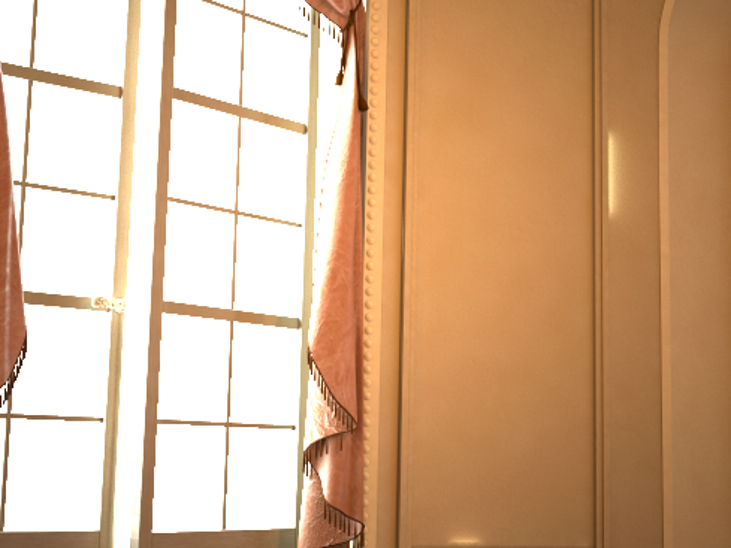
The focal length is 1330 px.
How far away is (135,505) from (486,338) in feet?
3.96

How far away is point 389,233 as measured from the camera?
404 centimetres

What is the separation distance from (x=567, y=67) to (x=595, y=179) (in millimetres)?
381

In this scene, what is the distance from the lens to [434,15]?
13.7ft

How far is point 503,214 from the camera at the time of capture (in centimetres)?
420

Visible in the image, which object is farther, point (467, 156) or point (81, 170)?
point (467, 156)

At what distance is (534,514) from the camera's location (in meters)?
4.11

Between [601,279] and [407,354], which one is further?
[601,279]

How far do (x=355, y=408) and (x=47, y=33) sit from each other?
1376 millimetres

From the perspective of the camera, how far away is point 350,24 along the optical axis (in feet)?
13.3

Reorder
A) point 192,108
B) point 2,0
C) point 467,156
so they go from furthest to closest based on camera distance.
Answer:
1. point 467,156
2. point 192,108
3. point 2,0

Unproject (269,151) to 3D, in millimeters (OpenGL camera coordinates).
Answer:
(-297, 380, -4089)

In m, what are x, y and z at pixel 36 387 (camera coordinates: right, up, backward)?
(-0.89, -0.31, -3.57)

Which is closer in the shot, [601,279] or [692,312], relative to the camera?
[601,279]

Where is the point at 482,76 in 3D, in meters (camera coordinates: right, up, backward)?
(0.37, 0.63, -4.23)

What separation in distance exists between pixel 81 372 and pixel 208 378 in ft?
1.24

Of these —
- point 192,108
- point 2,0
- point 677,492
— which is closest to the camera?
point 2,0

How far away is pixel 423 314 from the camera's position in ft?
13.3

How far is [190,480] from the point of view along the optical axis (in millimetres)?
3757

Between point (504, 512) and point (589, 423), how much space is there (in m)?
0.40

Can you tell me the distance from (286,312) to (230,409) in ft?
1.23

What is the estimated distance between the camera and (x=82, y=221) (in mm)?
3704

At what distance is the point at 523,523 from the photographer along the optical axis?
4.09 meters
